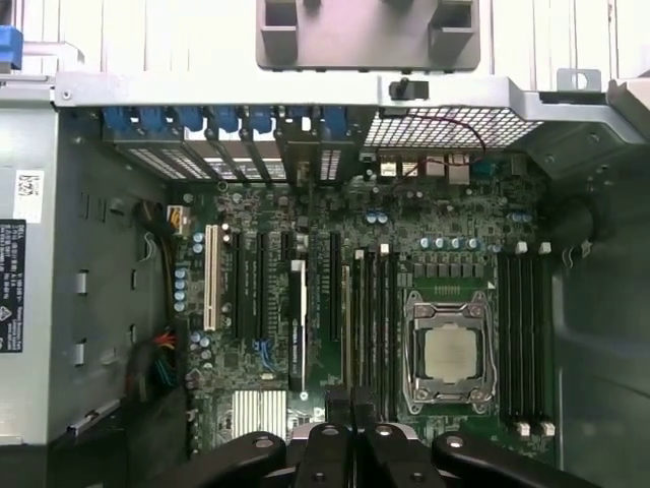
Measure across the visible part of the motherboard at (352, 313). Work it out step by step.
Real span ≈ 31.4 cm
Edges: (177, 318), (547, 308)
Span in pixels = √((547 - 177)² + (318 - 308)²) = 370 px
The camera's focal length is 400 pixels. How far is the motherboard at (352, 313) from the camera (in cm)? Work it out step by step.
Distance = focal length · real span / span in pixels = 400 · 31.4 / 370 = 33.9 cm
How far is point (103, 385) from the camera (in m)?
0.240
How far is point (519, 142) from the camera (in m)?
0.298
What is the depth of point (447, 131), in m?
0.277
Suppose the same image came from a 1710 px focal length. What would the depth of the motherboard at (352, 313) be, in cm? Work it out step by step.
Distance = focal length · real span / span in pixels = 1710 · 31.4 / 370 = 145.1 cm
